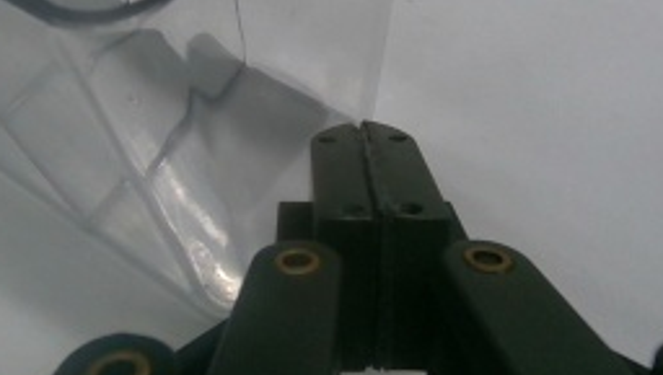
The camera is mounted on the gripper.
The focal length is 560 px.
Of the spot at <467, 159> and the spot at <475, 6>, the camera is farther from the spot at <475, 6>.
The photo places the spot at <125, 309> at a depth of 118 millimetres.
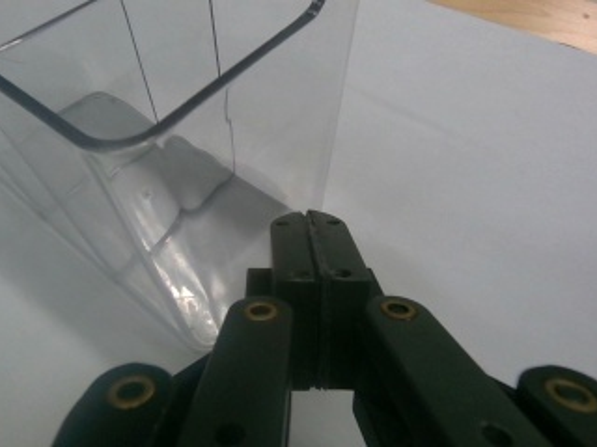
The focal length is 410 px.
Of the spot at <527, 270> and the spot at <359, 97>, the camera is farther from the spot at <359, 97>.
The photo places the spot at <10, 248> at a depth of 131 millimetres.
